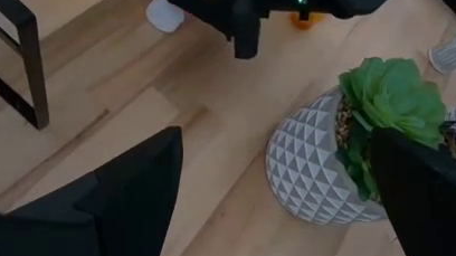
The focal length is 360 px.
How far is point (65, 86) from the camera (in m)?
0.350
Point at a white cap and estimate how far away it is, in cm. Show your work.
Pixel: (164, 15)
Edges: (150, 3), (178, 25)
Size in pixels = √((178 - 150)² + (25 - 3)²) = 36 px
True size ≈ 4.0 cm
Distance = focal length × true size / size in pixels = 360 × 4.0 / 36 = 40.0 cm
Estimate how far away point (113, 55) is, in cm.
38.2
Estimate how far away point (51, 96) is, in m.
0.342
